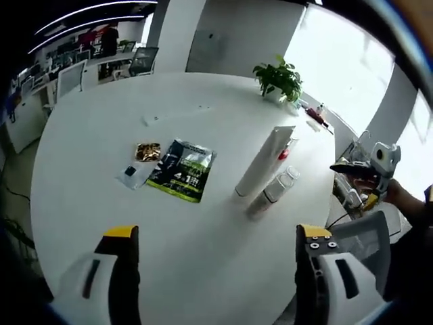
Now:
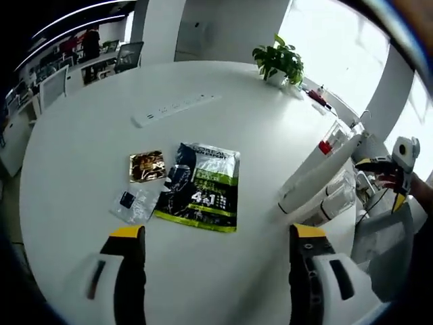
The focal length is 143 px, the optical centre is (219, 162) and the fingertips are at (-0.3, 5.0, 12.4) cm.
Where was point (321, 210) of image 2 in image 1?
[264, 194]
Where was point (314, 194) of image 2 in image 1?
[263, 183]
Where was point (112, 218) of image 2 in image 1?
[117, 182]
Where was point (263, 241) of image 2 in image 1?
[220, 215]
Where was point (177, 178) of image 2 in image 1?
[167, 162]
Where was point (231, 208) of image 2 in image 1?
[200, 187]
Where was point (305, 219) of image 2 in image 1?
[254, 202]
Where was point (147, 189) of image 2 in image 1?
[145, 167]
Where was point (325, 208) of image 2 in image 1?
[266, 192]
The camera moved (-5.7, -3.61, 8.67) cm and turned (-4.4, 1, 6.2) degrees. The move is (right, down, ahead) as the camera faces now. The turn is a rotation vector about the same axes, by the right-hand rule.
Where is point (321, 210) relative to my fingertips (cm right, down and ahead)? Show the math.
Match in image 1: (264, 194)
Lens distortion: too large to triangulate
Estimated depth ≈ 14.0 cm
Right of the camera ≈ 12.9 cm
Down from the camera ≈ 6.0 cm
Offset = (right, down, depth) - fingertips = (12.9, 6.0, 14.0) - (-0.3, 5.0, 12.4) = (13.2, 1.0, 1.6) cm
Between the fingers? no
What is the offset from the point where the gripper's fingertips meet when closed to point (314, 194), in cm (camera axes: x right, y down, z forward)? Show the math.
Match in image 1: (263, 183)
Lens distortion: too large to triangulate
Estimated depth ≈ 14.3 cm
Right of the camera ≈ 11.7 cm
Down from the camera ≈ 3.9 cm
Offset = (right, down, depth) - fingertips = (11.7, 3.9, 14.3) - (-0.3, 5.0, 12.4) = (12.0, -1.1, 1.9) cm
Between the fingers? no
